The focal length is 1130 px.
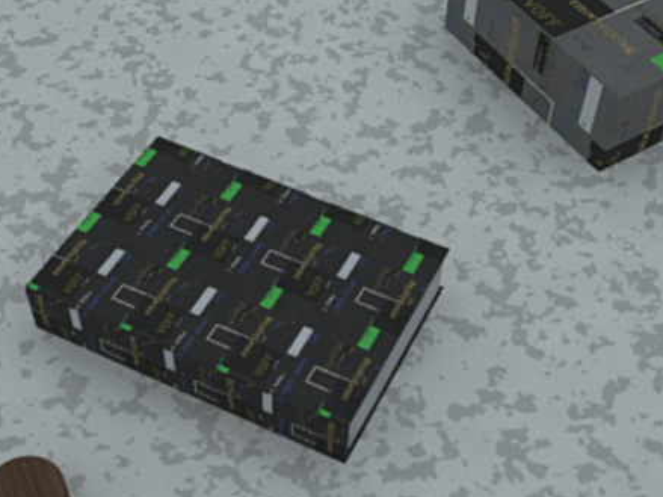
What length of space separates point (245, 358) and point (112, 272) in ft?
0.274

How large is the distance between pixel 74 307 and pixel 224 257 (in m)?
0.076

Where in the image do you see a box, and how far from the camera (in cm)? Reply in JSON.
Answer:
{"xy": [585, 38], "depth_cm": 64.3}

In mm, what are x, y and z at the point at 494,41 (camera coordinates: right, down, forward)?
(101, -128, 694)

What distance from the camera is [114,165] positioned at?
2.131ft

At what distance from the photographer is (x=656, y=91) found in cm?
62.8

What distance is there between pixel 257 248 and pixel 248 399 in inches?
3.24

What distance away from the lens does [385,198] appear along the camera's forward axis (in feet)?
2.094

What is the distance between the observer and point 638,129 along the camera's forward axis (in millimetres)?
646

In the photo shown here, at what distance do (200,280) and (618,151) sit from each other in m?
0.260

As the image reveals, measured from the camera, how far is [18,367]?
0.559 m

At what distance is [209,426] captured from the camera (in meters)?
0.540

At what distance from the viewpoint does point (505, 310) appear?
1.931 ft

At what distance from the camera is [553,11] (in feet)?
2.161

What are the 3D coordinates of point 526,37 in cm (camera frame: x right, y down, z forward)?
(11.5, -12.5, 66.4)

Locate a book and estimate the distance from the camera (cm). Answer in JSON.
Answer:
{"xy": [242, 295], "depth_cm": 55.0}
